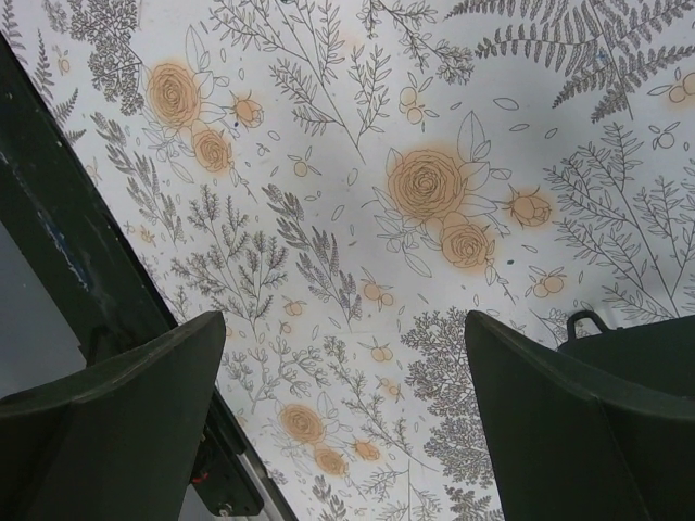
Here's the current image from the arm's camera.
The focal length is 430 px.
> Please estimate how far point [148, 142] lies from point [96, 430]. Answer in cm.
26.6 cm or so.
> How far back from the lens is point [148, 142], in cm?
29.4 cm, roughly.
> Point [162, 63] is less than 40 cm from camera, true?
yes
> i need the depth for point [140, 370]
Answer in cm.
It's roughly 9.0 cm from the lens.
